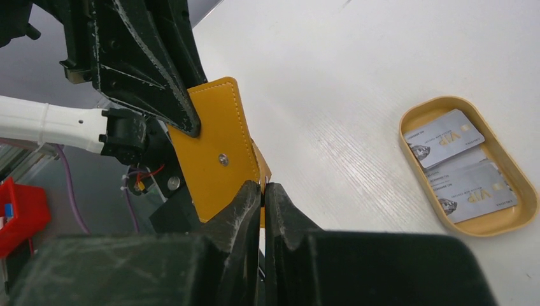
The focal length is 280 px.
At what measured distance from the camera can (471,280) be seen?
30 millimetres

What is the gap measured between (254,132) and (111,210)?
370 mm

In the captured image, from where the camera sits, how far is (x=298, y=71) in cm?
53.8

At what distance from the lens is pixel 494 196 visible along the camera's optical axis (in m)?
0.357

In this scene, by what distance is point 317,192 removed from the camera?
0.454 metres

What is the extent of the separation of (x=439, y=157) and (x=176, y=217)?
0.461 metres

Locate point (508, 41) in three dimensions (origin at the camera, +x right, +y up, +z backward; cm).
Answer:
(36.7, 16.8, -41.5)

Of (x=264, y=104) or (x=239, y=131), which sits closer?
(x=239, y=131)

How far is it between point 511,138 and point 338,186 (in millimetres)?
245

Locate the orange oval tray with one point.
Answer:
(407,122)

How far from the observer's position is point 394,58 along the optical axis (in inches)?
18.62

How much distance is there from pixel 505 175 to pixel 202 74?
0.403 metres

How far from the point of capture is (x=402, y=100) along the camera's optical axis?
1.468ft

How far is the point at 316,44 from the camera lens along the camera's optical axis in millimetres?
541

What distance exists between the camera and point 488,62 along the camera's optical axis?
1.367 ft

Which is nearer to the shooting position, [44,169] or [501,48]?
[501,48]

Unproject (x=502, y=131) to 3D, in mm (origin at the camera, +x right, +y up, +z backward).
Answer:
(331, 28, -383)

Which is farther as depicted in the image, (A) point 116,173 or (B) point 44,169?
(B) point 44,169
